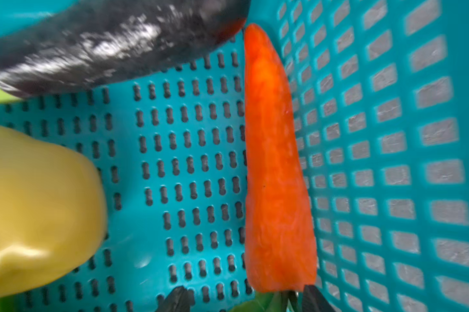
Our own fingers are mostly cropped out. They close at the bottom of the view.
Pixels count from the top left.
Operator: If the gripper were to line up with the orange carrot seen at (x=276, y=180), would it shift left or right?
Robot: Looks like right.
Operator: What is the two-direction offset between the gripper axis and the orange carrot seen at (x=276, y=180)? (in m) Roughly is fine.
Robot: The gripper should go 0.02 metres to the right and 0.04 metres up.
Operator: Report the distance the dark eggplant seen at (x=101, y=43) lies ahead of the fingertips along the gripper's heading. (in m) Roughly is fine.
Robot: I'd say 0.06 metres.
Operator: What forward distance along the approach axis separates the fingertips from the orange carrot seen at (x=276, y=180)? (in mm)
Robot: About 36 millimetres, forward only.
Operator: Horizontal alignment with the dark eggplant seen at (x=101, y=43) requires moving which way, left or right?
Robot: left
